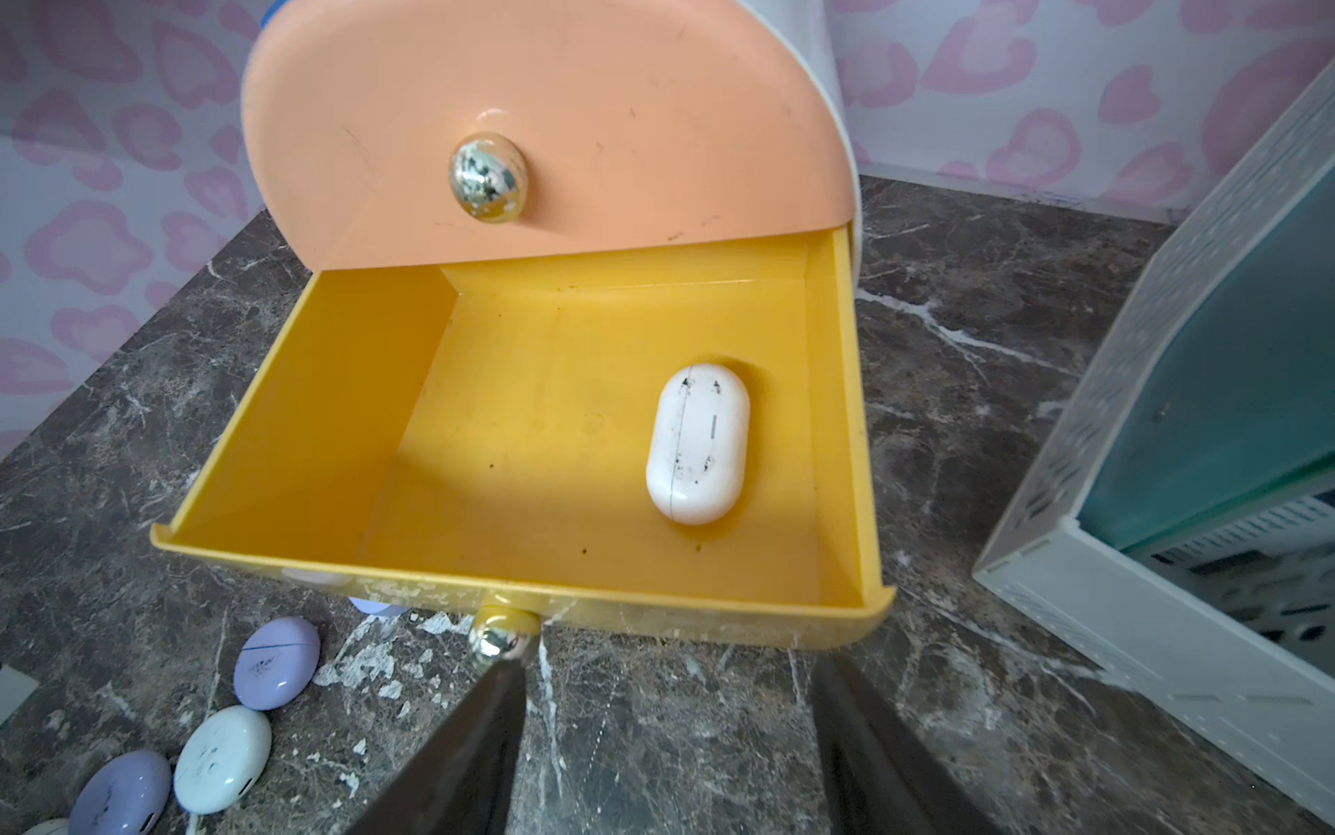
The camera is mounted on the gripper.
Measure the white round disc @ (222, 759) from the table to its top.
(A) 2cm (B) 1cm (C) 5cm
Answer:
A
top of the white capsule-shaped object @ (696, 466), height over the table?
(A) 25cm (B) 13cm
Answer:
B
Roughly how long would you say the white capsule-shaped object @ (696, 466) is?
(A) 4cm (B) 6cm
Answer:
B
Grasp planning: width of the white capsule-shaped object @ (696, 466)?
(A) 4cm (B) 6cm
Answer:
A
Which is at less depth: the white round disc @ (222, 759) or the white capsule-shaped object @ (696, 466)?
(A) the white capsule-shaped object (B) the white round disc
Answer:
A
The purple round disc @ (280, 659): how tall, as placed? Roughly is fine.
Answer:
2cm.
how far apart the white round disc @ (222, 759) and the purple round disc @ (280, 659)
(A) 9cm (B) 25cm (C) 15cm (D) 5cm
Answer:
D
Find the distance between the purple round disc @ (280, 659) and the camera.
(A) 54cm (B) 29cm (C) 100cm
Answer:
B
